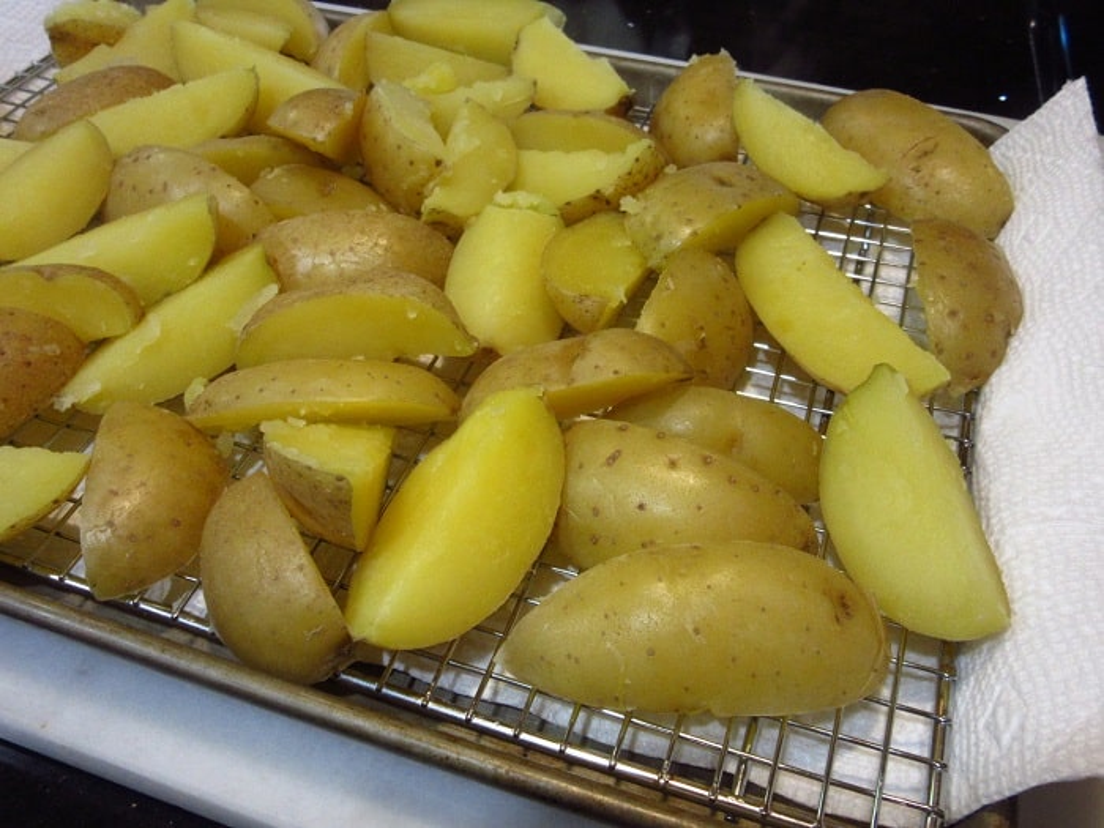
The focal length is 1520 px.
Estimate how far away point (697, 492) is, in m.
0.35
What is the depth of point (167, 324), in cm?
40.8
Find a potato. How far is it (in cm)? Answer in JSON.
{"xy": [705, 633], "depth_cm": 32.8}
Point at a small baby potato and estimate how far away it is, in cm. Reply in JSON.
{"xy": [268, 587], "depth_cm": 34.2}
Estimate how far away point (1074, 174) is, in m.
0.44
